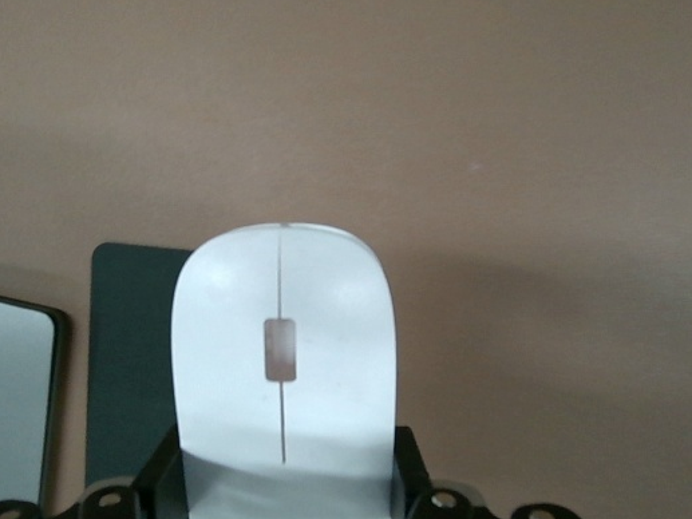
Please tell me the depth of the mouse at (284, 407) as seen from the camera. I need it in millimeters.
126 mm
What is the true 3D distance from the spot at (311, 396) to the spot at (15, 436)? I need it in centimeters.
26 cm
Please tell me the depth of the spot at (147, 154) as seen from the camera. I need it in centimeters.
28 cm
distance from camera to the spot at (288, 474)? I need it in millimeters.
131 mm
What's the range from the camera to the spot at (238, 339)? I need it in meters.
0.12 m
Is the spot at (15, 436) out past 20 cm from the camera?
yes
